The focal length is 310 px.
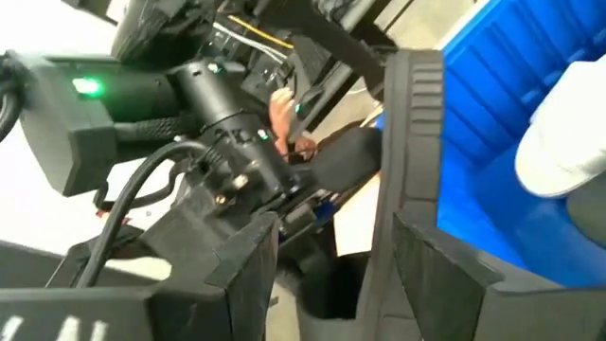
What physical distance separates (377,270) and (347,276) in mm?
58

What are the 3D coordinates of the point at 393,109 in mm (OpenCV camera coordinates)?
(39, -28, 142)

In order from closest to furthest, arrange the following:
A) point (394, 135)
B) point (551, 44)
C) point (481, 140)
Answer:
point (394, 135) < point (551, 44) < point (481, 140)

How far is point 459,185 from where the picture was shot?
1.509 feet

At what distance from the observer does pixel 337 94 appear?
0.92m

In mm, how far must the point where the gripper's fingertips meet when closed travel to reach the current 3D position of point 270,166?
78

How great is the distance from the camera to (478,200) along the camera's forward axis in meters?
0.46

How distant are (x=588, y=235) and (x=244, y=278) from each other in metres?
0.37

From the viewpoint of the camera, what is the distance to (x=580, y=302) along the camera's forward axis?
4.1 centimetres

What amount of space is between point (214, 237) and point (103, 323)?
0.14m

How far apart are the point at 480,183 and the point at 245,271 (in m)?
0.49

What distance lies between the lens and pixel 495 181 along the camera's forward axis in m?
0.45

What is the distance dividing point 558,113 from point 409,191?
299 millimetres

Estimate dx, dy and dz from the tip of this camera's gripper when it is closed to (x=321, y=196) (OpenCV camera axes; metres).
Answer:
(-0.003, -0.003, 0.078)

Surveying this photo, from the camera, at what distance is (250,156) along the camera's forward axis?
0.18m

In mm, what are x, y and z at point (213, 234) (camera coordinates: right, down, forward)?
(-55, 37, 176)

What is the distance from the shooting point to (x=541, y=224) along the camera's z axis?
384 millimetres

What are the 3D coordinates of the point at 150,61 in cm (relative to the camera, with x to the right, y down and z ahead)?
(-9.8, -6.8, 18.9)

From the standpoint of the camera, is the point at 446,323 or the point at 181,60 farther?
the point at 181,60

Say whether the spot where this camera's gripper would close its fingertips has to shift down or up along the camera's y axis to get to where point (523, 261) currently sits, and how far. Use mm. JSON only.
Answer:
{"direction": "down", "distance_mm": 96}

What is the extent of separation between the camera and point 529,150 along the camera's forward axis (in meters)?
0.37

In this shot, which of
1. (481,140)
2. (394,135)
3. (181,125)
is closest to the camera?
(394,135)

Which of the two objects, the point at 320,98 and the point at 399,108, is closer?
the point at 399,108

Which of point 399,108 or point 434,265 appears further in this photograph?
point 399,108

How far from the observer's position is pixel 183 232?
0.18 m

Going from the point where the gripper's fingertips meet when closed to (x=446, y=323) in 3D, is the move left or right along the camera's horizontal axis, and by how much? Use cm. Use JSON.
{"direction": "right", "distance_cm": 2.2}

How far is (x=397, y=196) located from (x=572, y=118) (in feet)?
0.96
